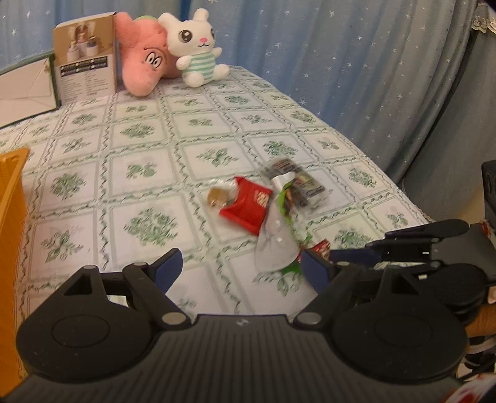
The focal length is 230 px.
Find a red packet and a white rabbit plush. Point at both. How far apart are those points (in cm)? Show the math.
Red packet: at (247, 211), depth ~ 23.3 cm
White rabbit plush: at (192, 38), depth ~ 38.7 cm
Difference in the image plane ~ 35.5 cm
Depth difference = 38.7 - 23.3 = 15.4 cm
Straight-line distance = sqrt(difference in the image plane**2 + depth difference**2) = sqrt(35.5**2 + 15.4**2) = 38.7 cm
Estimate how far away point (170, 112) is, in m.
0.37
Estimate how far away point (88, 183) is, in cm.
23.7
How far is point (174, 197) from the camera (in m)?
0.25
